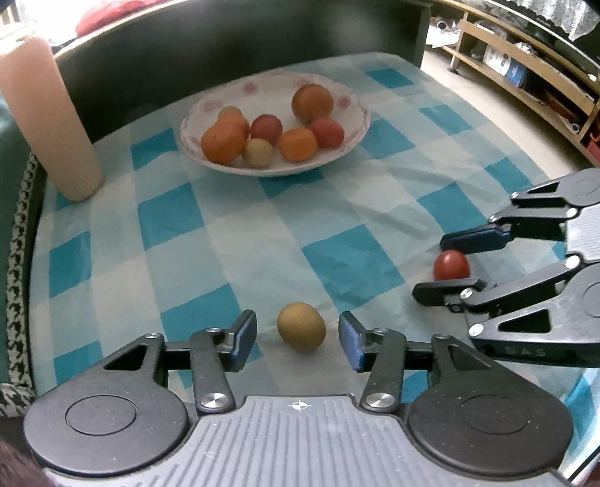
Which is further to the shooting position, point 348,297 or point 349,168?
point 349,168

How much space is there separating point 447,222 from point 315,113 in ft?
0.510

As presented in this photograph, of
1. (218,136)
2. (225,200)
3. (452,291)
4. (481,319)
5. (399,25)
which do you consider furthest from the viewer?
(399,25)

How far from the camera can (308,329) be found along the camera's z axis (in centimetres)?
14.7

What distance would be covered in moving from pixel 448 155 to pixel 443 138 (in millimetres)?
29

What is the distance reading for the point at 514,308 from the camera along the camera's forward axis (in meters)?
0.106

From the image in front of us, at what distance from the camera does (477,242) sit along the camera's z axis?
0.532 feet

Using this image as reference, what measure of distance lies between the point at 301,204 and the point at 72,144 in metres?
0.228

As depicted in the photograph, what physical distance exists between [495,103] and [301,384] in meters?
1.372

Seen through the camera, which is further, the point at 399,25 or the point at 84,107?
the point at 399,25

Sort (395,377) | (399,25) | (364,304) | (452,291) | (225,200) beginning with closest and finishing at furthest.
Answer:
1. (395,377)
2. (452,291)
3. (364,304)
4. (225,200)
5. (399,25)

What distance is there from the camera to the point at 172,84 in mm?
285

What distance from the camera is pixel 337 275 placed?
190 millimetres

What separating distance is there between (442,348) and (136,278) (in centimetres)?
20.4

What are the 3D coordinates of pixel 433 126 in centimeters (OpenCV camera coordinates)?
(15.8, -14.9, 27.8)

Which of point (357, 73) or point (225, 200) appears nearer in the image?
point (225, 200)

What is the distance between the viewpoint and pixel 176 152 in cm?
26.2

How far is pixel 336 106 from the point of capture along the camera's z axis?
26.9cm

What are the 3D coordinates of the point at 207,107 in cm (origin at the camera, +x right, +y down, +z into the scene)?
(-9.9, -15.7, 26.2)

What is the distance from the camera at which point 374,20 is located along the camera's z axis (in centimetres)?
31.1

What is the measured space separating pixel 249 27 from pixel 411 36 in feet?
0.965

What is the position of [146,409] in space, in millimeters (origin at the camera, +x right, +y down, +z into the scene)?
(-35, 36, 51)

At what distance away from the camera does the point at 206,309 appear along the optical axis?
17.8 cm
